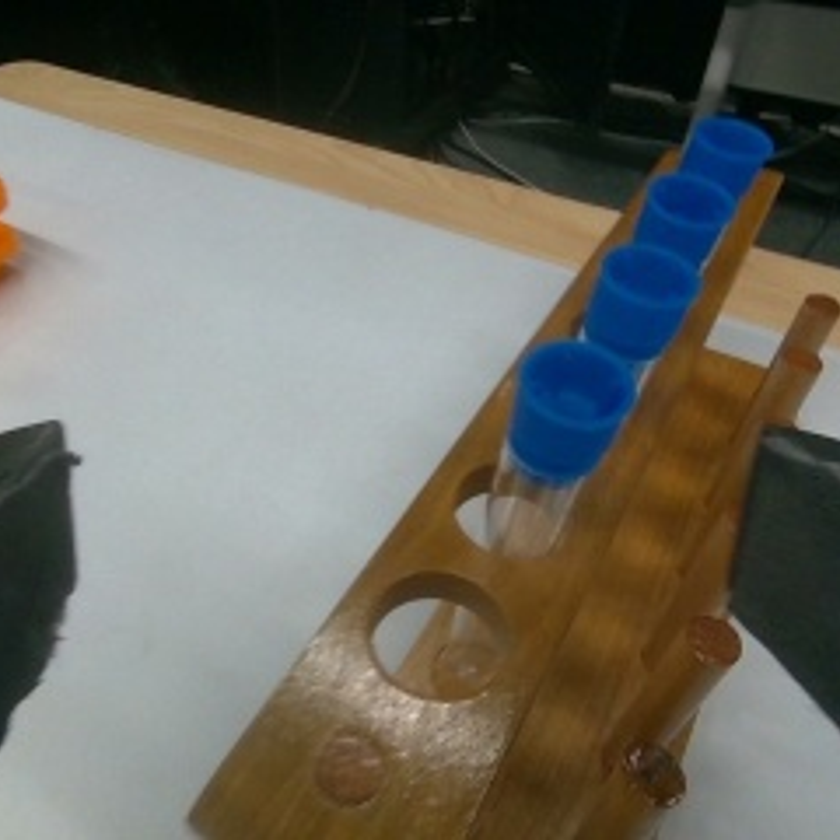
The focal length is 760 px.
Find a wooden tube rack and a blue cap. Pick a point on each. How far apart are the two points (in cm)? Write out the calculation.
Wooden tube rack: pixel (393, 754), depth ≈ 11.0 cm
Blue cap: pixel (575, 386), depth ≈ 11.1 cm
Offset across the image ≈ 6.0 cm
Depth offset = 11.1 - 11.0 = 0.1 cm
Straight-line distance = sqrt(offset across the image^2 + depth offset^2) = sqrt(6.0^2 + 0.1^2) = 6.0 cm
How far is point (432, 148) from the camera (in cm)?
178.0
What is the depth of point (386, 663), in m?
0.212
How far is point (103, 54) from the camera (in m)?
1.508
